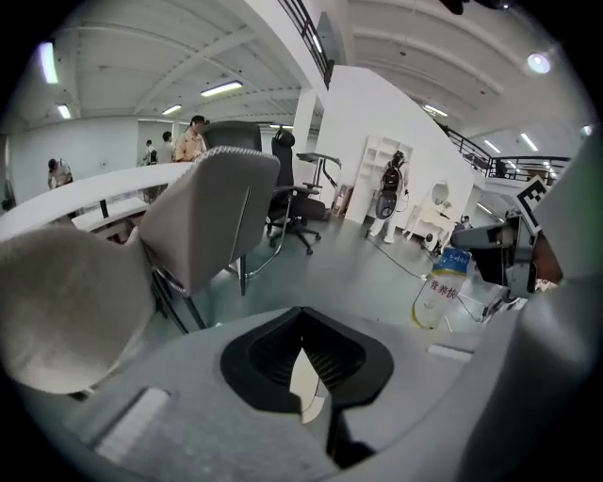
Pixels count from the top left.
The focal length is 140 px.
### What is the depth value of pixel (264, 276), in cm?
104.8 cm

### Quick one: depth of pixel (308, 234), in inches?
71.9 in

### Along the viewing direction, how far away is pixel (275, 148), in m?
1.108 m

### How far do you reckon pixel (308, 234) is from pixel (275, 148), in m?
1.080 m

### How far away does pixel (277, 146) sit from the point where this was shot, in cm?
114.3 cm

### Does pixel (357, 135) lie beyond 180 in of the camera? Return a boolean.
false

